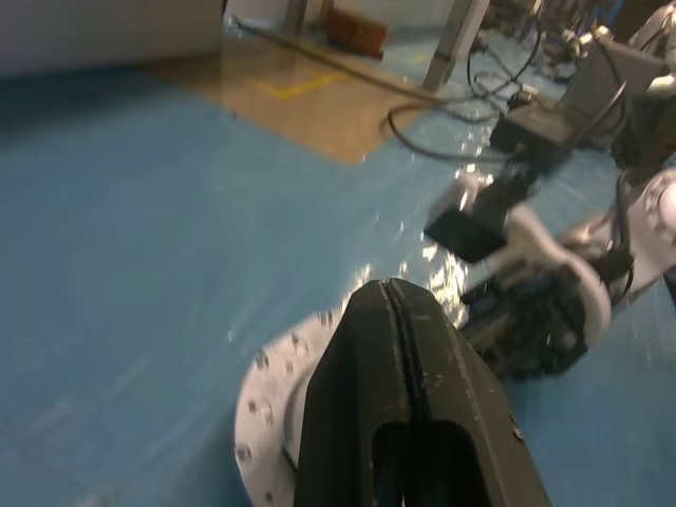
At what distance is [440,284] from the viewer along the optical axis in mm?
321

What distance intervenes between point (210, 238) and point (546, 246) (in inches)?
8.41

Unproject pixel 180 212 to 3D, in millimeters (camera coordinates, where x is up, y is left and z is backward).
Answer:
(33, 118, -304)

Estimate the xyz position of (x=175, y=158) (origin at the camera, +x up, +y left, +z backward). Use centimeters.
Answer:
(8.6, 14.3, -35.9)

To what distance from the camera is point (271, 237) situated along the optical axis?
0.312 m

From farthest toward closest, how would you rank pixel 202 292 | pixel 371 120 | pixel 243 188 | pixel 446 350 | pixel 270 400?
pixel 371 120 → pixel 243 188 → pixel 202 292 → pixel 270 400 → pixel 446 350

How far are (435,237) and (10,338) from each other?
22.9 centimetres

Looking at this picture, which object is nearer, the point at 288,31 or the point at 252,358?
the point at 252,358

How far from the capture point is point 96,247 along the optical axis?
10.11 inches

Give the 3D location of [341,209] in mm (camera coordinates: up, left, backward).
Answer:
(42, -1, -368)

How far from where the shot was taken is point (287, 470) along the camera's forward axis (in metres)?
0.161

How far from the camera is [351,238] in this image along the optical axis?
33.8 centimetres

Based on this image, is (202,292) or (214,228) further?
(214,228)

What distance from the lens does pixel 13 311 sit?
20.8 centimetres

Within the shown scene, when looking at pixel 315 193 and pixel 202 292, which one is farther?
pixel 315 193

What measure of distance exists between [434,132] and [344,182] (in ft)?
0.787

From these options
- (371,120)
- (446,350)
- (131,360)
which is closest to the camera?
(446,350)

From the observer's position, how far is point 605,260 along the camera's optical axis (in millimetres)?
223

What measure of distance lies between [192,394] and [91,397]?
4.4 cm

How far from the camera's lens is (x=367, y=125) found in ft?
1.751

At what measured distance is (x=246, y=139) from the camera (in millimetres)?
421

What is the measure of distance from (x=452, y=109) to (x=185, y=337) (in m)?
0.610

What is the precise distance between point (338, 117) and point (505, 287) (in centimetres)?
36.7
